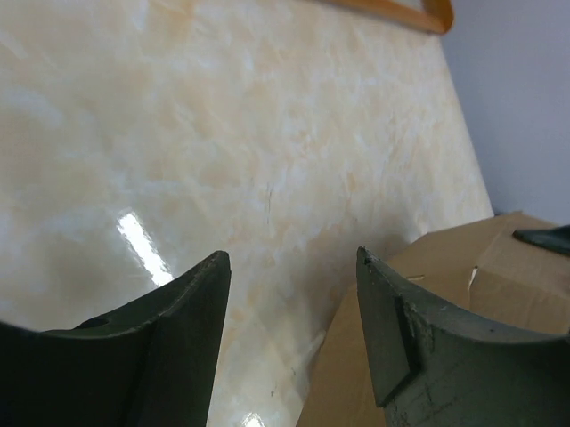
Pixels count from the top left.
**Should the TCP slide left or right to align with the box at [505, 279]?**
Horizontally, the box is offset from the gripper to the right.

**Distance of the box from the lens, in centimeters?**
The estimated depth of the box from the camera is 19.1 centimeters.

